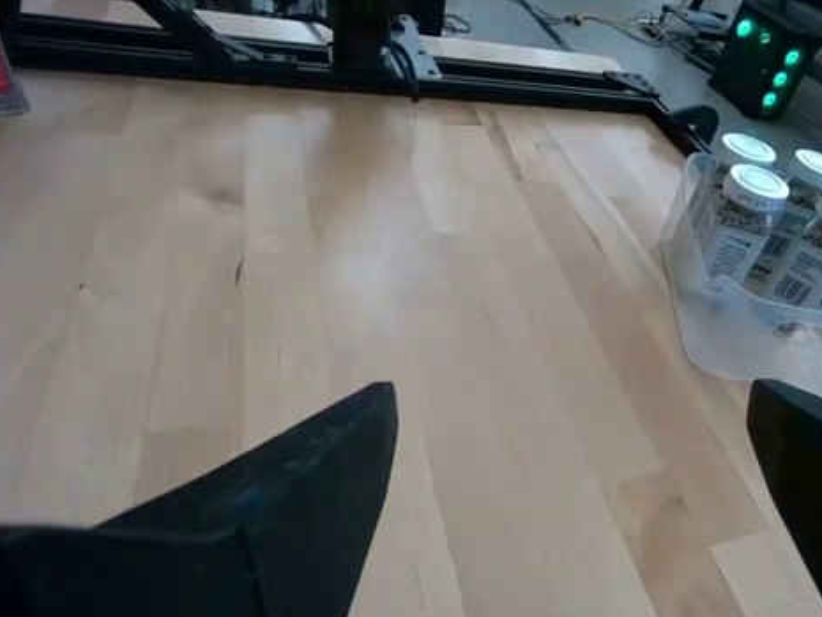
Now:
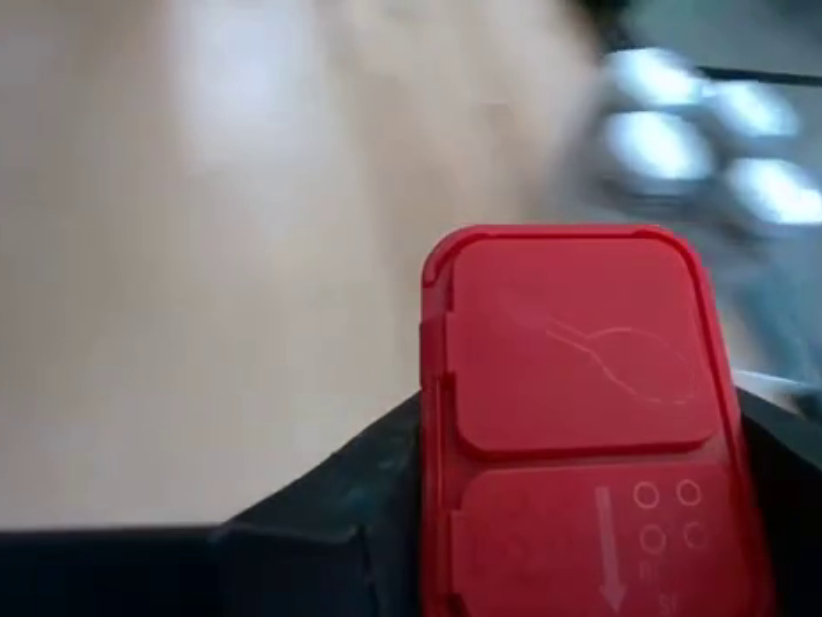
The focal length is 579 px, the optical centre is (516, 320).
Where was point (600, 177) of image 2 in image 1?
[715, 209]
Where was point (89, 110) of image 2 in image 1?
[375, 206]
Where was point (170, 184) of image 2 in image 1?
[426, 243]
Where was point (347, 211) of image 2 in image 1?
[535, 258]
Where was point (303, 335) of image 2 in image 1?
[520, 325]
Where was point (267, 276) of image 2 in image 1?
[492, 292]
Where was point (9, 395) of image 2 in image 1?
[357, 347]
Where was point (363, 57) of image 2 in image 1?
[529, 174]
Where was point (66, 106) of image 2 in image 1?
[363, 204]
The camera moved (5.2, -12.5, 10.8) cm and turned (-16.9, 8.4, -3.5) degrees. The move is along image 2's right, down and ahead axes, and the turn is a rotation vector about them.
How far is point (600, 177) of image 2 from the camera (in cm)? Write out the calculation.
Match in image 1: (715, 209)
Lens distortion: small
Corrected for the turn = (715, 209) rotated by (16.9, -8.4, 3.5) degrees = (651, 36)
Shift in y = 36 - 177 = -141 px
Pixels from centre = 36 - 320 = -284 px
Depth = (focal length × move down - pixels from centre × move ahead) / shift = (579 × (-12.5) - (-284) × 10.8) / (-141) = (-7237.5 - (-3067.2)) / (-141) = -4170.3 / (-141) = 29.6 cm
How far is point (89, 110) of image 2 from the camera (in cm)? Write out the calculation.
Match in image 1: (375, 206)
Lens distortion: small
Corrected for the turn = (375, 206) rotated by (16.9, -8.4, 3.5) degrees = (272, -14)
Shift in x = 272 - 89 = 183 px
Pixels from centre = 272 - 516 = -244 px
Depth = (focal length × move right - pixels from centre × move ahead) / shift = (579 × 5.2 - (-244) × 10.8) / 183 = (3010.8 - (-2635.2)) / 183 = 5646 / 183 = 30.9 cm
